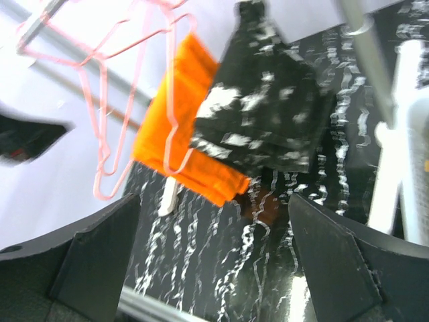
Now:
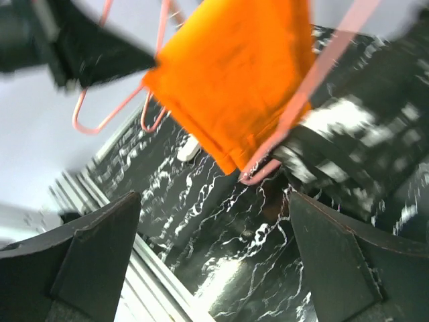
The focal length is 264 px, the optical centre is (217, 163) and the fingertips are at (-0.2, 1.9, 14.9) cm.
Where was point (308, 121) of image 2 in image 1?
[198, 113]
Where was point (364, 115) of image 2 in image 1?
[232, 90]
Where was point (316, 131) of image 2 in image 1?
[203, 116]
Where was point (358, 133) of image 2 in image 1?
[234, 105]
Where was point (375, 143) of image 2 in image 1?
[252, 106]
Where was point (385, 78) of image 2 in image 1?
[233, 63]
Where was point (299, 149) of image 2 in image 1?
[199, 133]
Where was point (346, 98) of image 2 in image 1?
[214, 86]
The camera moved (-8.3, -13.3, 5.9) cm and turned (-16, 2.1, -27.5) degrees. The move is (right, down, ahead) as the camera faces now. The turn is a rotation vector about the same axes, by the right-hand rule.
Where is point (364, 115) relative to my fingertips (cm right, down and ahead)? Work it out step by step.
Match in image 1: (232, 90)
Lens distortion: small
Corrected for the turn = (232, 90) rotated by (16, -2.1, 27.5) degrees = (278, 21)
Disparity in y = 21 − 115 = -94 px
Pixels from centre = 21 − 163 = -142 px
Depth = (focal length × move down − pixels from centre × move ahead) / disparity = (264 × (-13.3) − (-142) × 5.9) / (-94) = (-3511.2 − (-837.8)) / (-94) = -2673.4 / (-94) = 28.4 cm
Right of the camera ≈ 16.1 cm
Down from the camera ≈ -5.3 cm
Offset = (right, down, depth) − fingertips = (16.1, -5.3, 28.4) − (-0.2, 1.9, 14.9) = (16.3, -7.2, 13.5) cm
Between the fingers? no
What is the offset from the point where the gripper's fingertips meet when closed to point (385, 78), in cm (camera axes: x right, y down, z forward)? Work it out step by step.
Match in image 1: (233, 63)
Lens distortion: small
Corrected for the turn = (233, 63) rotated by (16, -2.1, 27.5) degrees = (295, -9)
Disparity in x = 295 − 385 = -90 px
Pixels from centre = 295 − 217 = 78 px
Depth = (focal length × move right − pixels from centre × move ahead) / disparity = (264 × (-8.3) − 78 × 5.9) / (-90) = (-2191.2 − 460.2) / (-90) = -2651.4 / (-90) = 29.5 cm
Right of the camera ≈ 19.1 cm
Down from the camera ≈ -9.7 cm
Offset = (right, down, depth) − fingertips = (19.1, -9.7, 29.5) − (-0.2, 1.9, 14.9) = (19.3, -11.6, 14.6) cm
Between the fingers? no
